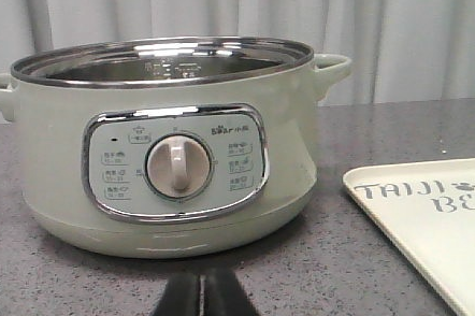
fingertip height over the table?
Approximately 12.3cm
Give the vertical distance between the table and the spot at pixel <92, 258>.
Approximately 0.0cm
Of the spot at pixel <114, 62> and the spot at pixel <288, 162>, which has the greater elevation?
The spot at pixel <114, 62>
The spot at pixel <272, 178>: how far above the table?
Approximately 6.2cm
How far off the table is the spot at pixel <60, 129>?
Approximately 10.4cm
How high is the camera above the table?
Approximately 19.3cm
